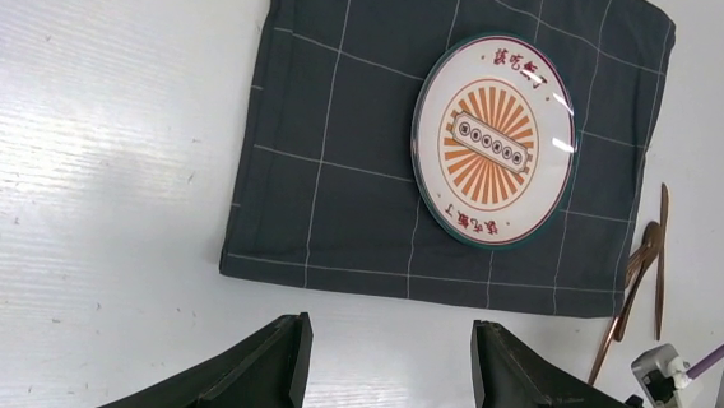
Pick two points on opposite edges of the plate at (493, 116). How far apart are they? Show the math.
Physical span ≈ 19.5 cm
Edges: (493, 35), (493, 246)
Apparent span = 246 − 35 = 211 px
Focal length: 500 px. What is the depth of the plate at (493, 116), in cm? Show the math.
Distance from the camera = focal length × physical span ÷ apparent span = 500 × 19.5 ÷ 211 = 46.2 cm
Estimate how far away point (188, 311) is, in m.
0.375
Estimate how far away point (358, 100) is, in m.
0.414
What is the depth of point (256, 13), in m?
0.364
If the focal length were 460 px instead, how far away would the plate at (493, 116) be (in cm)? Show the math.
Distance from the camera = focal length × physical span ÷ apparent span = 460 × 19.5 ÷ 211 = 42.5 cm
